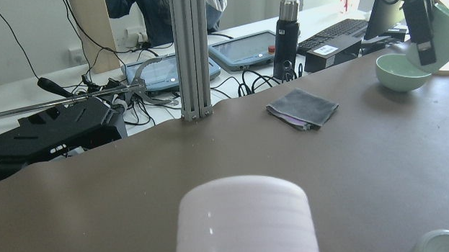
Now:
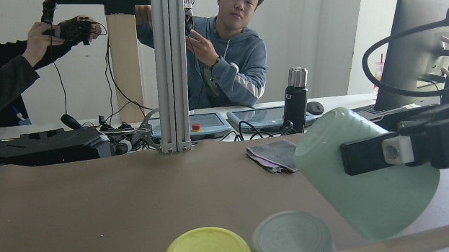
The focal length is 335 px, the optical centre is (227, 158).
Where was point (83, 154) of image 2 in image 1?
[101, 134]
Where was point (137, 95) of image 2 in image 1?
[108, 39]
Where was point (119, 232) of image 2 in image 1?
hidden
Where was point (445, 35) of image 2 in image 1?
out of view
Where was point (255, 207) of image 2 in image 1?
[306, 174]
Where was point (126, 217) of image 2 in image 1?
hidden
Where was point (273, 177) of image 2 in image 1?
[304, 136]
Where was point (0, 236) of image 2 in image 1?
[88, 251]
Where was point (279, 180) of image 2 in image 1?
[311, 138]
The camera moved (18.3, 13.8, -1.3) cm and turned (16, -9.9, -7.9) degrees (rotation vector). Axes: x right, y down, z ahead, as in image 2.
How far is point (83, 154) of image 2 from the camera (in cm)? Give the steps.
Match in image 1: (101, 134)
Lens distortion: small
Without the rotation = (101, 134) rotated by (-16, 9.9, 7.9) degrees = (161, 215)
Parallax in x = 161 − 83 = 78 px
Pixels from centre = 161 − 227 = -66 px
Depth = (focal length × move right − pixels from centre × move ahead) / parallax = (335 × 18.3 − (-66) × (-1.3)) / 78 = (6130.5 − 85.8) / 78 = 6044.7 / 78 = 77.5 cm
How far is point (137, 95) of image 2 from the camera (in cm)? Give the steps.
Match in image 1: (108, 39)
Lens distortion: small
Without the rotation = (108, 39) rotated by (-16, 9.9, 7.9) degrees = (185, 130)
Parallax in x = 185 − 137 = 48 px
Pixels from centre = 185 − 227 = -42 px
Depth = (focal length × move right − pixels from centre × move ahead) / parallax = (335 × 18.3 − (-42) × (-1.3)) / 48 = (6130.5 − 54.6) / 48 = 6075.9 / 48 = 126.6 cm
